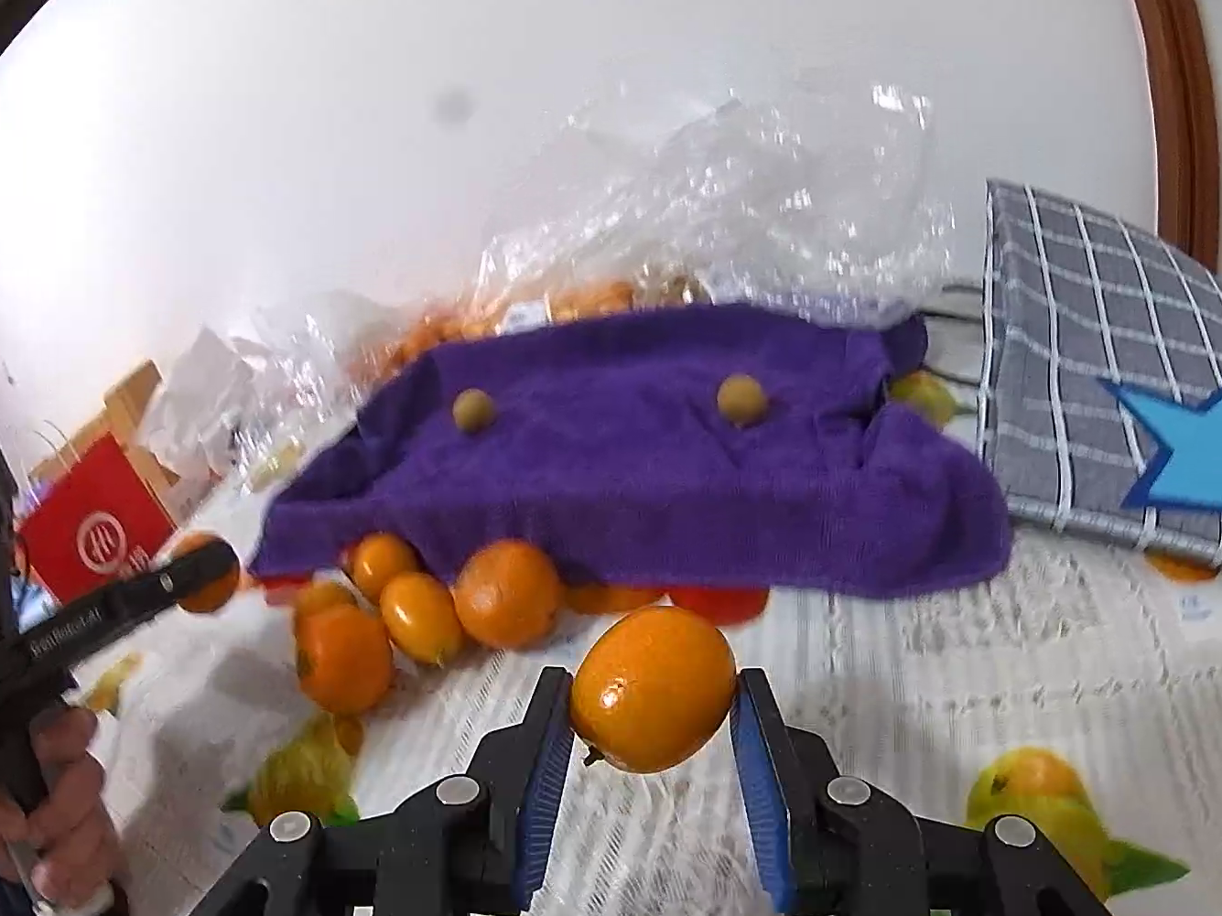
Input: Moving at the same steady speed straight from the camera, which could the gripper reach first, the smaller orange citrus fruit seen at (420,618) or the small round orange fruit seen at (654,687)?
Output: The small round orange fruit
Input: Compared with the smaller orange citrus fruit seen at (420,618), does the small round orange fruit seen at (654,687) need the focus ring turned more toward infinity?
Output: No
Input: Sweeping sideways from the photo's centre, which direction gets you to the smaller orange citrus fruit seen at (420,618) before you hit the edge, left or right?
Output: Left
